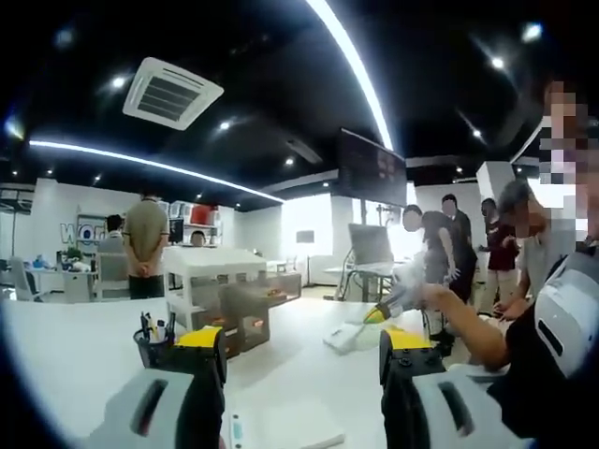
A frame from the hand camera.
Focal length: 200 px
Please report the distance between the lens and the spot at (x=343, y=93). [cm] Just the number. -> 200.3
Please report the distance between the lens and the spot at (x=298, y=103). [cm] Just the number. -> 223.3
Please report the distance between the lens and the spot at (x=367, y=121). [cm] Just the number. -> 256.4
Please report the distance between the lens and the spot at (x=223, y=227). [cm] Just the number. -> 557.9
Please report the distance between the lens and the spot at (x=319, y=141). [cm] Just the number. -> 323.0
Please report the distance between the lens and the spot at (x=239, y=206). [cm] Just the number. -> 593.8
